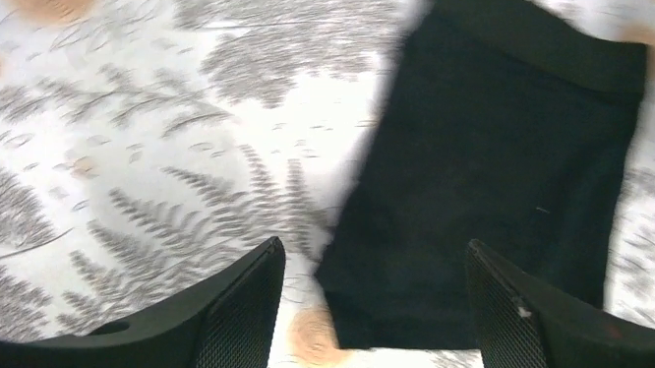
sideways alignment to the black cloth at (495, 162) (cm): right by 7
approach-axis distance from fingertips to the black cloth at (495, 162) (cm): 11
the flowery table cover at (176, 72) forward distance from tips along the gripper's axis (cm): 12
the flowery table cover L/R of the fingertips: left
